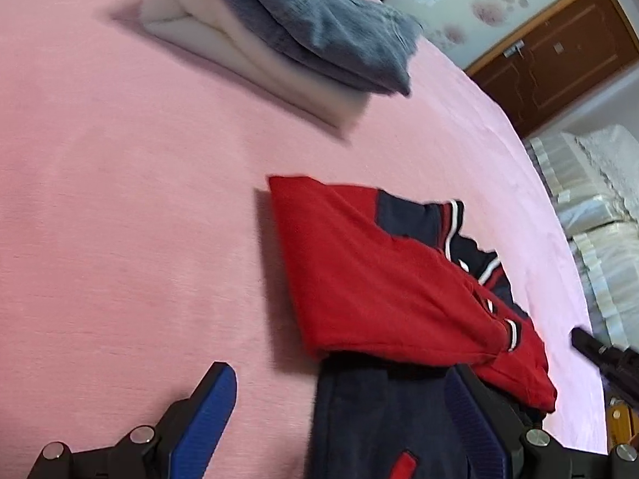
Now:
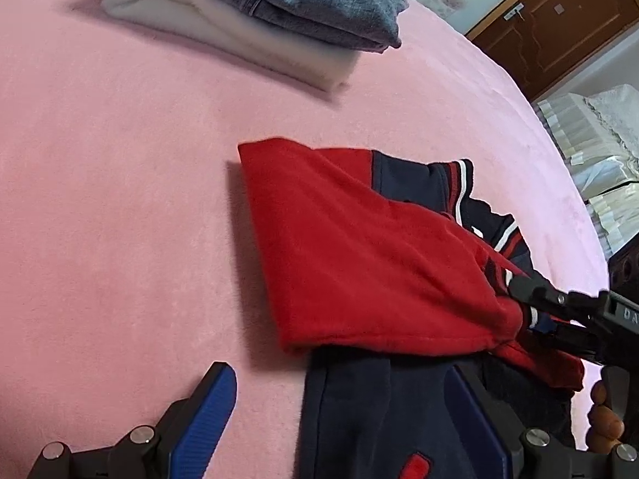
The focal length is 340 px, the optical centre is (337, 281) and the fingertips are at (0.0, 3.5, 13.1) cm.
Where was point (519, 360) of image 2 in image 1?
[498, 380]
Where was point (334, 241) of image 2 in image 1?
[349, 272]
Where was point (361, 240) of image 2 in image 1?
[372, 267]
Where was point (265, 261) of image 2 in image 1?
[293, 280]
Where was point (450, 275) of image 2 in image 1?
[448, 299]
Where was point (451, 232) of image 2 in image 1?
[443, 264]
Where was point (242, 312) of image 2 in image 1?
[269, 322]
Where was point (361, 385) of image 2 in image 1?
[363, 390]
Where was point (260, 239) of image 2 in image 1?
[288, 262]
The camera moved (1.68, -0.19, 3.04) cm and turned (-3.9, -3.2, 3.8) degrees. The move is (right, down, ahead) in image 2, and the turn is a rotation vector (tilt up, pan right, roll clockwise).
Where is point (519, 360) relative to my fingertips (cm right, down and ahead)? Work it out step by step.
In image 1: (498, 380)
Lens distortion: too large to triangulate
Depth by eye ~ 22.3 cm
Right of the camera ~ 13.6 cm
Down from the camera ~ 5.9 cm
Offset = (right, down, depth) - fingertips = (13.6, 5.9, 22.3) - (0.0, 3.5, 13.1) = (13.6, 2.4, 9.2) cm
If I closed now, would that point be between the fingertips? no
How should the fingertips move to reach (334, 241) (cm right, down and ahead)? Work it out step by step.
In image 1: (349, 272)
Lens distortion: small
Without the rotation = (349, 272) rotated by (3.9, 3.2, -3.8) degrees = (367, 247)
Disparity in x = 367 - 334 = 33 px
Pixels from centre = 367 - 337 = 30 px
Depth = (focal length * move right - pixels from centre * move ahead) / disparity = (340 * 1.68 - 30 * 3.04) / 33 = (571.2 - 91.2) / 33 = 480 / 33 = 14.5 cm
Right of the camera = (x - centre x) * depth / focal length = (334 - 337) * 14.5 / 340 = -0.1 cm
Down from the camera = (y - centre y) * depth / focal length = (241 - 281) * 14.5 / 340 = -1.7 cm
Offset = (right, down, depth) - fingertips = (-0.1, -1.7, 14.5) - (0.0, 3.5, 13.1) = (-0.1, -5.2, 1.4) cm
If I closed now, would that point be between the fingertips? no
